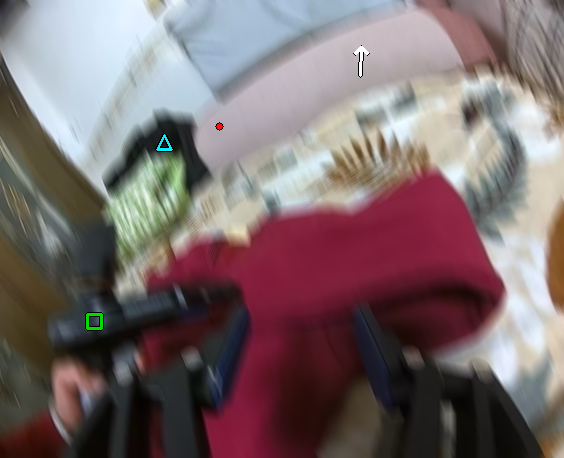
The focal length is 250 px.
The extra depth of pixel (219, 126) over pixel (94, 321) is 407 millimeters.
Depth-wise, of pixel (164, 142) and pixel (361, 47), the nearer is pixel (361, 47).
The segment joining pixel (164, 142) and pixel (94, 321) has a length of 622 millimeters.
